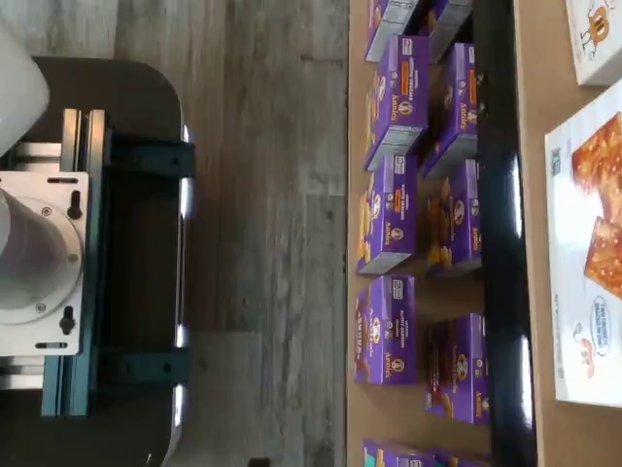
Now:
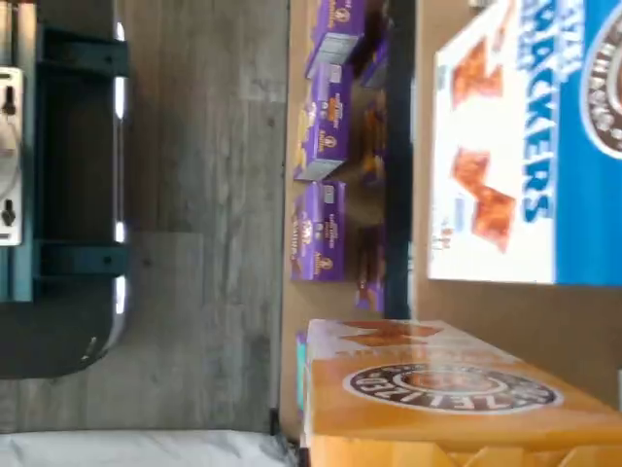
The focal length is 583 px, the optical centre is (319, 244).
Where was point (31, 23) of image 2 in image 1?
[100, 129]
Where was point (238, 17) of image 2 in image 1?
[296, 116]
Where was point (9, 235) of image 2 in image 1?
[66, 344]
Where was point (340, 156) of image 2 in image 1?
[408, 248]
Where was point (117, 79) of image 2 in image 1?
[182, 180]
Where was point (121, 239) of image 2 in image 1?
[182, 344]
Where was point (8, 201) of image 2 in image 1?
[68, 308]
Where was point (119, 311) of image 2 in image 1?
[177, 423]
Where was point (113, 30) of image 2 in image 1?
[180, 133]
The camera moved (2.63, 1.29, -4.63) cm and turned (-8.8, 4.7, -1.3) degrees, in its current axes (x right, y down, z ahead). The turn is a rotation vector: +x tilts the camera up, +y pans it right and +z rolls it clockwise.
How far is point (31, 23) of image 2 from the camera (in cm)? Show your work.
Same point in image 1: (100, 129)
Lens distortion: small
With the camera's turn undone = (100, 129) rotated by (8.8, -4.7, 1.3) degrees = (36, 20)
Shift in x = 36 - 31 = 5 px, too small to triangulate
Estimated depth ~ 63.3 cm
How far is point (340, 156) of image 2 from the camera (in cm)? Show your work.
Same point in image 1: (408, 248)
Lens distortion: small
With the camera's turn undone = (408, 248) rotated by (8.8, -4.7, 1.3) degrees = (361, 160)
Shift in x = 361 - 340 = 21 px
Pixels from centre = 361 - 319 = 42 px
Depth = (focal length * move right - pixels from centre * move ahead) / shift = (583 * 2.63 - 42 * (-4.63)) / 21 = (1533.29 - (-194.46)) / 21 = 1727.75 / 21 = 82.3 cm
